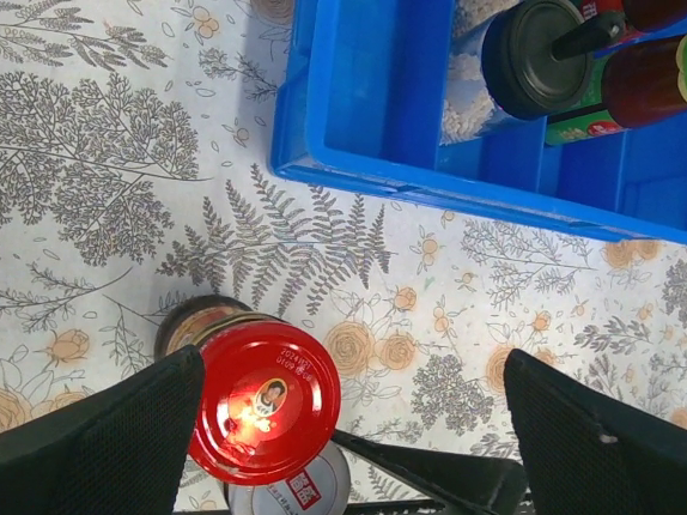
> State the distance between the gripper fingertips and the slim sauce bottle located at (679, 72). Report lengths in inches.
10.8 in.
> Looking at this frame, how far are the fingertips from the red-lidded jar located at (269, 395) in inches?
2.6 in.
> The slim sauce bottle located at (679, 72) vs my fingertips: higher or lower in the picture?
Higher.
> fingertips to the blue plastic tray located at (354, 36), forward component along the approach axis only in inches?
10.7 in.
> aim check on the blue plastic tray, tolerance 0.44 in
No.
